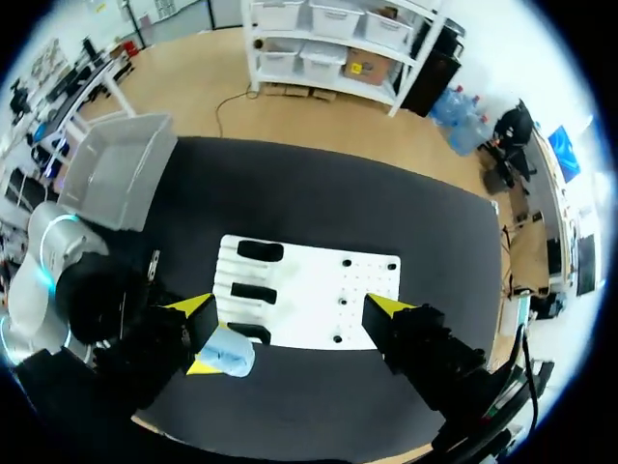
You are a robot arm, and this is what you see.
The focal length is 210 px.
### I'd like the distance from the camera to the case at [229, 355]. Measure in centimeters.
Around 12.8 cm.

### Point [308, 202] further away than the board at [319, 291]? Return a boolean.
True

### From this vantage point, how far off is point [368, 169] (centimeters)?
It's about 36.2 cm away.

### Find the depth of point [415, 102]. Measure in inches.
Roughly 50.9 in.

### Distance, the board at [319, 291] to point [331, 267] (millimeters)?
Somewhere around 42 mm.

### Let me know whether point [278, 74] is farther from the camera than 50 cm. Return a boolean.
True

